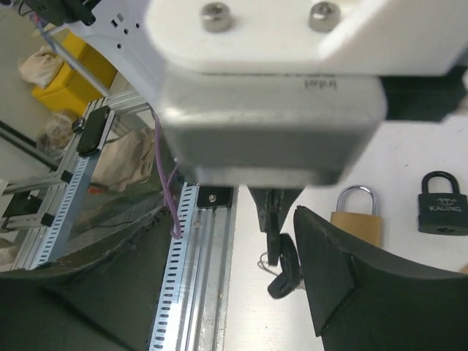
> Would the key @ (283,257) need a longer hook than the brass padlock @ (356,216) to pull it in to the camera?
no
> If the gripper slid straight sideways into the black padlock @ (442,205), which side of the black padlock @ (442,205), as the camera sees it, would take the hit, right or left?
left
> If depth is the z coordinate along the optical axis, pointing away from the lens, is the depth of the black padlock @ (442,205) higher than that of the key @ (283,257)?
yes
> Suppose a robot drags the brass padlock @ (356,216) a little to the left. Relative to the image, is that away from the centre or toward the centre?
toward the centre
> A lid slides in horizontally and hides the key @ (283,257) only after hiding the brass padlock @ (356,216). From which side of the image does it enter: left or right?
right
